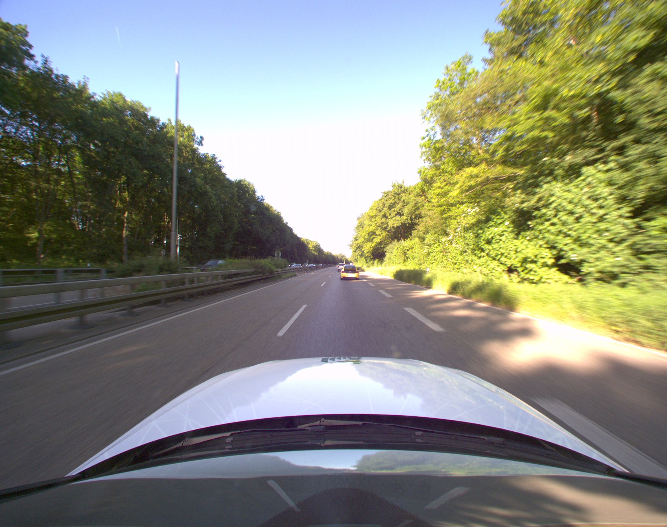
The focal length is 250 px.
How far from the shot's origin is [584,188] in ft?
29.3

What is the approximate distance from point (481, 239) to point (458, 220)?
188 centimetres

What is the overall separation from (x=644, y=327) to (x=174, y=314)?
10913 mm

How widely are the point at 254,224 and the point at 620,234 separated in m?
54.1

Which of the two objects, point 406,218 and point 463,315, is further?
point 406,218

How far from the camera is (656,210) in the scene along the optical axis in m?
7.32

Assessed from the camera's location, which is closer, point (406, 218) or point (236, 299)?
point (236, 299)

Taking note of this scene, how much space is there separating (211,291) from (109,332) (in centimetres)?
605

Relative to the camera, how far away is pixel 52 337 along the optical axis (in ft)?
16.4

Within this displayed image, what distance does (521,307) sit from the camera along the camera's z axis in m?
7.86

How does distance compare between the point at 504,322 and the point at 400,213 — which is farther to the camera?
the point at 400,213

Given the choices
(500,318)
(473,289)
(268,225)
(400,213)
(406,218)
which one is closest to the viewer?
(500,318)

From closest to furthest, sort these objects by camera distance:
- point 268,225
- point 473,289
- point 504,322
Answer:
1. point 504,322
2. point 473,289
3. point 268,225

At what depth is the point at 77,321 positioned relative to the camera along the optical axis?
6323 mm

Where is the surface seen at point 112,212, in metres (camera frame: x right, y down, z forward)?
(-24.30, -5.31, 26.88)

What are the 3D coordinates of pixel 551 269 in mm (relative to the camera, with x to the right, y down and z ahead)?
(9425, 336, 11012)

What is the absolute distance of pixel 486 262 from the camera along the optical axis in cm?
1468

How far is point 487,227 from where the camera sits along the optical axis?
14886 millimetres

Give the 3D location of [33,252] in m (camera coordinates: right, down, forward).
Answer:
(-30.60, -0.94, 25.05)

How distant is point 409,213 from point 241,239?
3617 centimetres

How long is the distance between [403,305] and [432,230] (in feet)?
55.8

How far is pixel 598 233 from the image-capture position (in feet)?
28.5

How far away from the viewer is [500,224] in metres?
13.9
